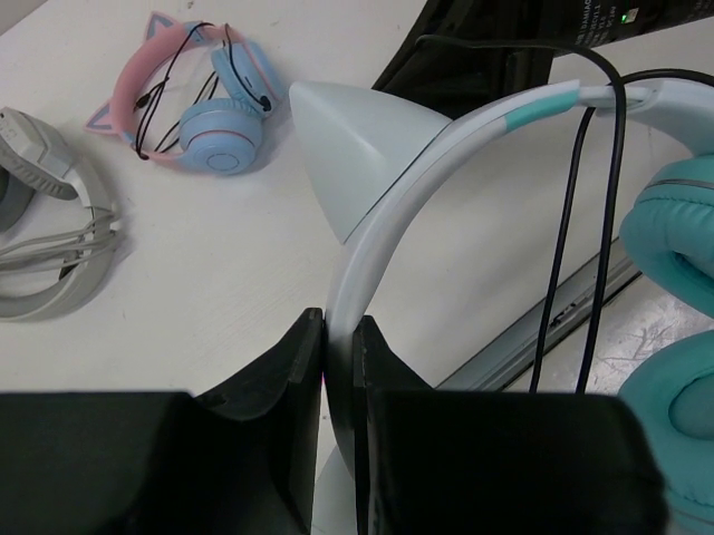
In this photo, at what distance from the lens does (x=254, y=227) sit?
0.49 m

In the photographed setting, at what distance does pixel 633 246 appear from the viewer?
0.529ft

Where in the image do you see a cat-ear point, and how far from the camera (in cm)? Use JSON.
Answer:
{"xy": [346, 145], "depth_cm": 12.1}

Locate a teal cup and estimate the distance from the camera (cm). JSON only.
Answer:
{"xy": [675, 234], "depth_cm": 14.3}

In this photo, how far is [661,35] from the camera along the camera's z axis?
0.48m

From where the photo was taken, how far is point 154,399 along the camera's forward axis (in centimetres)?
3.5

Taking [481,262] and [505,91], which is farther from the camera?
[481,262]

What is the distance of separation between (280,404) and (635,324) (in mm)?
456

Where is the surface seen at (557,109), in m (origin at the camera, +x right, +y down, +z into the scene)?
(0.055, -0.045, 0.120)

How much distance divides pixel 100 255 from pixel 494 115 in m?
0.47

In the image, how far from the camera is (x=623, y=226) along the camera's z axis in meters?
0.16

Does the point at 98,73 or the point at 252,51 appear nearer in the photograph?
the point at 252,51

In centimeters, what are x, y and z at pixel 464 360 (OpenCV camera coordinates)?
(10.8, 9.0, 44.1)

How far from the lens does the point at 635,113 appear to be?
128 millimetres

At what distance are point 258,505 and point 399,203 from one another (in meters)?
0.08

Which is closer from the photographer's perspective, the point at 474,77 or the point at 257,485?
the point at 257,485

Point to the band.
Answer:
(446, 145)

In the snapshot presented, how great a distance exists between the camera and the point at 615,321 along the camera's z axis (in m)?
0.43

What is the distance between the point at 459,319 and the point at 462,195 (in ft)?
0.43

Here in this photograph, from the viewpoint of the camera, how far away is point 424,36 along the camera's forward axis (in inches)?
9.40
